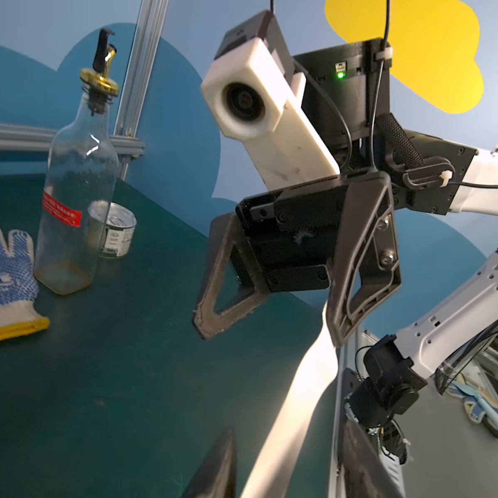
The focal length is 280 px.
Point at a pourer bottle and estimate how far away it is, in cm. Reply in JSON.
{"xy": [78, 163], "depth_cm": 30.1}
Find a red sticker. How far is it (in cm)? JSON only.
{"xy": [60, 211], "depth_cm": 31.9}
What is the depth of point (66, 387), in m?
0.292
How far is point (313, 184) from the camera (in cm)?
16.2
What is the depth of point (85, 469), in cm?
25.2
